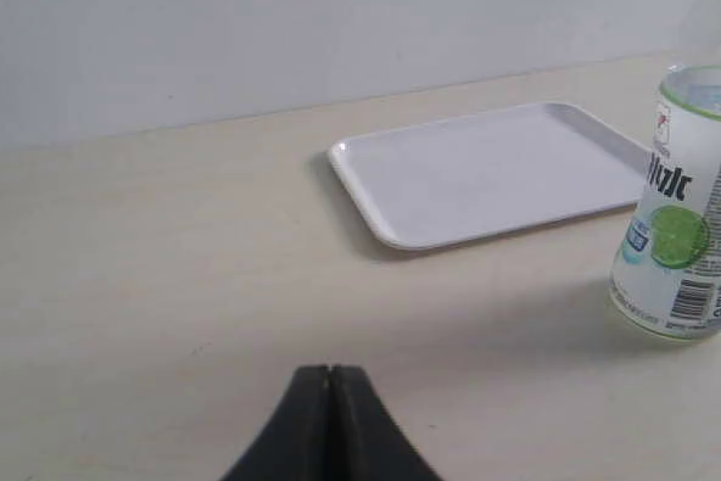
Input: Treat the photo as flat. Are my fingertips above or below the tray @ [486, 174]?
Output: The fingertips appear below the tray @ [486, 174] in the photo.
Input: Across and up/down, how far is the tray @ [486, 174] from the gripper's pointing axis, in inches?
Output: It's 5.4 in to the right and 2.0 in down in the gripper's frame.
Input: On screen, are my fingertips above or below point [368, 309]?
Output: In the camera image, the fingertips are below point [368, 309].
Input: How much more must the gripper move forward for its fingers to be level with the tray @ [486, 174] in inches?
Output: Looks like 16.5 in.
